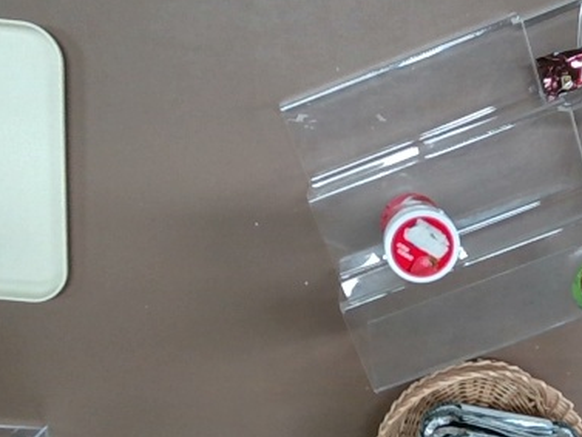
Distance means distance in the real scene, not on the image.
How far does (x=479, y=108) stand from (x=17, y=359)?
51.0cm

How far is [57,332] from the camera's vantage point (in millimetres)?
637

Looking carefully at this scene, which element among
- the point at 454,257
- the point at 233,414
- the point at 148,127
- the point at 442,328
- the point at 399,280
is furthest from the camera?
the point at 233,414

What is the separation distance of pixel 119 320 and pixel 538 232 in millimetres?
412

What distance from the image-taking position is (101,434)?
66.1 centimetres

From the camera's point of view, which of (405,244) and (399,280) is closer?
(405,244)

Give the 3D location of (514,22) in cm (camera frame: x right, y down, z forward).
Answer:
(19.5, -17.2, 52.0)

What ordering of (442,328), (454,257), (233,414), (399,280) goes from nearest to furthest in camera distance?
(454,257), (442,328), (399,280), (233,414)

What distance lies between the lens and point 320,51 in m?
0.547

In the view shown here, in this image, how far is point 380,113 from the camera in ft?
1.800

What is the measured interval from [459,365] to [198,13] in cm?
40.1

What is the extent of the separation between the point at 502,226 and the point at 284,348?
0.801ft

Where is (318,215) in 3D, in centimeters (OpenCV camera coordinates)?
(2.7, -0.3, 57.9)

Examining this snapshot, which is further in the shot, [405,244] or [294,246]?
[294,246]

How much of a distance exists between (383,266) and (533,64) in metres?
0.226

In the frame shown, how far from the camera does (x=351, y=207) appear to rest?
0.570 meters

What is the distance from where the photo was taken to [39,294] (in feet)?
2.058

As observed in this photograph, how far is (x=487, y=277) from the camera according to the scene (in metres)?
0.521

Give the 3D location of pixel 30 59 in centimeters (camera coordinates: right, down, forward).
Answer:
(-22.5, -13.9, 58.2)

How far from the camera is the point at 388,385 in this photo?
0.474 m

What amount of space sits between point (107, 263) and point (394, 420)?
31.3 cm

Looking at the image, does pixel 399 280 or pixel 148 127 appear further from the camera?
pixel 148 127

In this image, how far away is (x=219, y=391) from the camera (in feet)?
2.069
